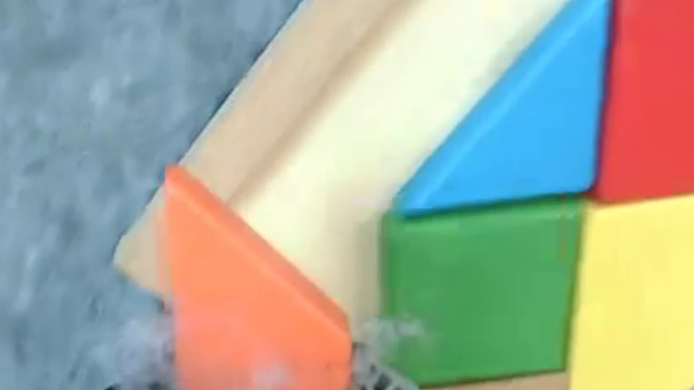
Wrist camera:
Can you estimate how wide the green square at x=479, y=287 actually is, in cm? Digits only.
3.5
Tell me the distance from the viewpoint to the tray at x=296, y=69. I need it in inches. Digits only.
4.8
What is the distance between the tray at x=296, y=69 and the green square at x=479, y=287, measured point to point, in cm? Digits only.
5.3
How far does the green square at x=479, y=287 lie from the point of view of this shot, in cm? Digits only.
13.9
